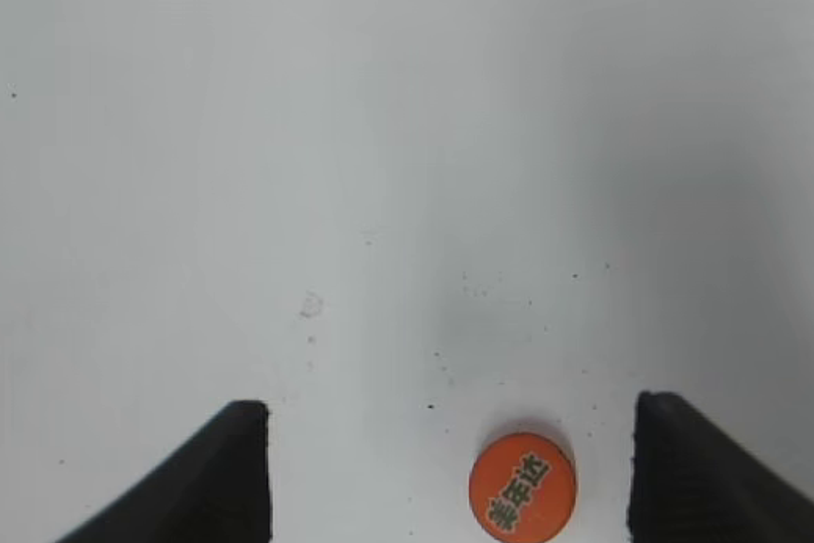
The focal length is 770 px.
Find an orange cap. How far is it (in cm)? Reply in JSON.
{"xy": [521, 477], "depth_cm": 19.8}
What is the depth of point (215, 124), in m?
0.248
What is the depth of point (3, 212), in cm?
26.9
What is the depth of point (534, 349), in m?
0.217
